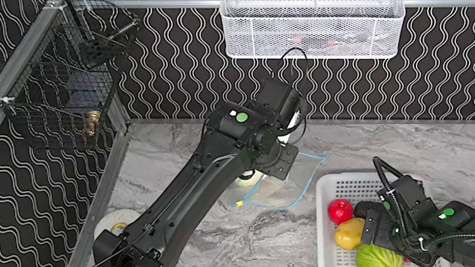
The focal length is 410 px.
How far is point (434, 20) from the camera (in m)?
1.03
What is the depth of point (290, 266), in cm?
94.3
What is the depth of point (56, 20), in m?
0.88
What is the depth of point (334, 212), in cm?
97.3
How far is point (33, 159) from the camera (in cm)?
85.8
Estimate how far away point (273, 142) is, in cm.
60.7
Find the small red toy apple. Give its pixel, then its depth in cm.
(341, 211), 97.1 cm
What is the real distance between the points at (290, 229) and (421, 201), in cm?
41.5
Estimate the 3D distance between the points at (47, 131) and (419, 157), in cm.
92.1
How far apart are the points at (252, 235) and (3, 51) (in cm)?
62.4
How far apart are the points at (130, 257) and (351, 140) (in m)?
0.78
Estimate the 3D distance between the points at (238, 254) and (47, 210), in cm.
43.0
